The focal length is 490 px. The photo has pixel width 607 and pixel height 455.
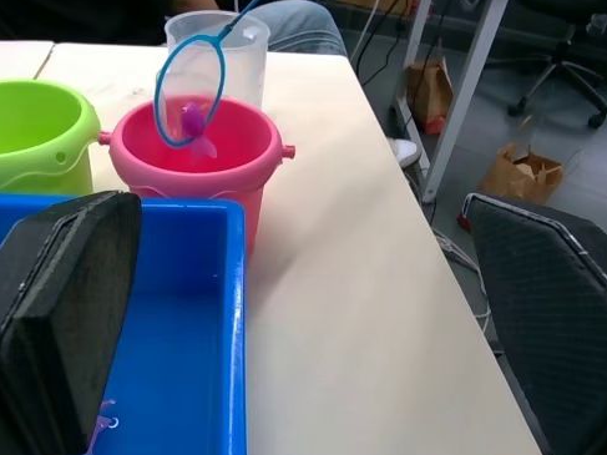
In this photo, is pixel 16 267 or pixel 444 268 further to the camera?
pixel 444 268

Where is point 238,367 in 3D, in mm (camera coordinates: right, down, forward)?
(-22, 48, 165)

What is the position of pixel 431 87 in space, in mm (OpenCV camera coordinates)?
(481, -526, 1875)

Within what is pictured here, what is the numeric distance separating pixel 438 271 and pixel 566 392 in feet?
0.918

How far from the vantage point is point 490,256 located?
0.092 meters

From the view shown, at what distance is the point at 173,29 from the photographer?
0.347 m

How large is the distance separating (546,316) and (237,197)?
212 millimetres

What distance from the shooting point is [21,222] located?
2.68 inches

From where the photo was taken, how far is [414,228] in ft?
1.246

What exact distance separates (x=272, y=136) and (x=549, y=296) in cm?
22.9

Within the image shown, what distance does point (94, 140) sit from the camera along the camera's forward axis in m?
0.285

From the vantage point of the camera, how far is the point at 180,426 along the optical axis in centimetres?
21.4

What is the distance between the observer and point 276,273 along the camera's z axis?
12.73 inches

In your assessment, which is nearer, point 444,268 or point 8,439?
point 8,439

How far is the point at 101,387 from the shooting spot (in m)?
0.074

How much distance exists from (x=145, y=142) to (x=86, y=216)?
0.238 m

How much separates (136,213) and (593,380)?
80 mm

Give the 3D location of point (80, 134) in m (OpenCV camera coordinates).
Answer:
(-0.130, -0.054, 0.277)

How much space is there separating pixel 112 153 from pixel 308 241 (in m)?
0.146

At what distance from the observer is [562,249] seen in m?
0.071
